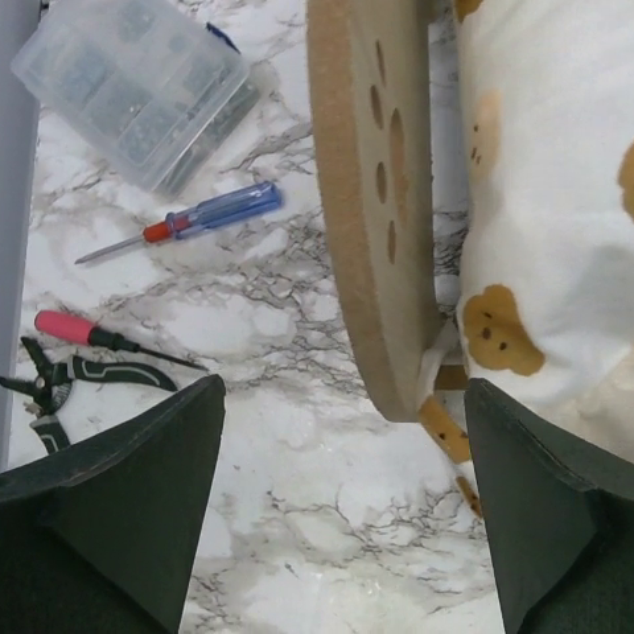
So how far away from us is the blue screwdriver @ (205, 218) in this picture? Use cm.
Around 42.0 cm
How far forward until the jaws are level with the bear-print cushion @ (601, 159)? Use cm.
Around 7.3 cm
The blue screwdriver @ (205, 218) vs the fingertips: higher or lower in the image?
Higher
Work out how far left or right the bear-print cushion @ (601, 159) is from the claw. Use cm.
Right by 8.6 cm
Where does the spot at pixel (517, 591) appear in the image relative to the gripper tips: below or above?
Below
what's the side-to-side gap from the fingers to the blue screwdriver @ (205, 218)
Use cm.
Left by 12.5 cm
